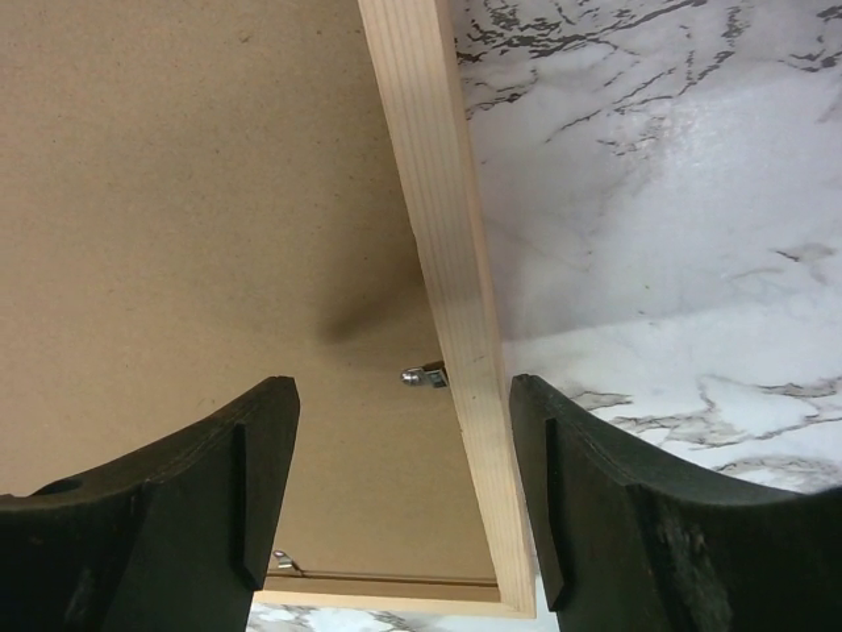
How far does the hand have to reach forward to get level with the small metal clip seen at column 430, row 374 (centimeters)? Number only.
1.5
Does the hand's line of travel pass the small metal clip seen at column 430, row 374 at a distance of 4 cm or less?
Yes
